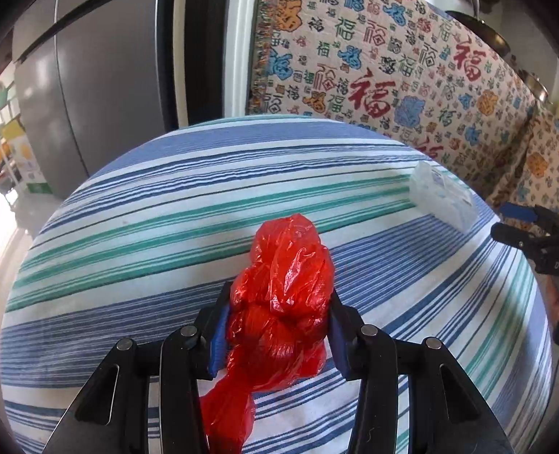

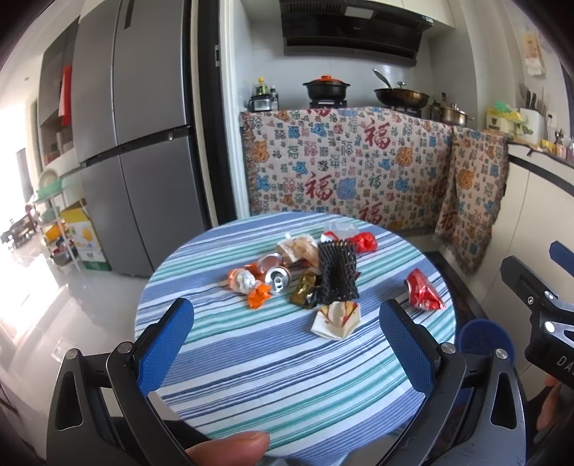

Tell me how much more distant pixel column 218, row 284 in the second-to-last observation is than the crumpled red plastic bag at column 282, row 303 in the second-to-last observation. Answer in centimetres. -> 3.2
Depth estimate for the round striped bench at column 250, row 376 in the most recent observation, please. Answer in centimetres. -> 25.5
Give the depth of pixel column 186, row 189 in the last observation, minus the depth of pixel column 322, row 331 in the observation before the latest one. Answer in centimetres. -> 76.9
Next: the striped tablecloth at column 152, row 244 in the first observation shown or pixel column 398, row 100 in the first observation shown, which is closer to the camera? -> striped tablecloth at column 152, row 244 in the first observation shown
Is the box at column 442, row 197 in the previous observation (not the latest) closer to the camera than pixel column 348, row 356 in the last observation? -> Yes
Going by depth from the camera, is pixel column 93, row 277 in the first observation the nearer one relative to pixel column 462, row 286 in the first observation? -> Yes
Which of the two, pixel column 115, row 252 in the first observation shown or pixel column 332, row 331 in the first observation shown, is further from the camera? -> pixel column 115, row 252 in the first observation shown
